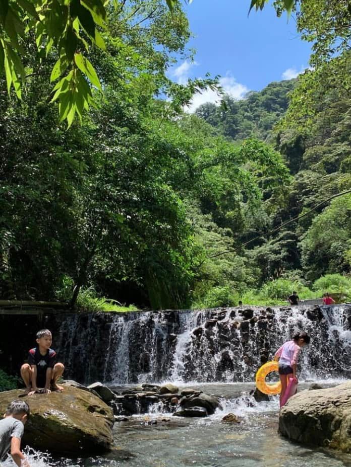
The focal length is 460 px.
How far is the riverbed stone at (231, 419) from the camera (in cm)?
838.3
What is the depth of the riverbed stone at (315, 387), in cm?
944.5
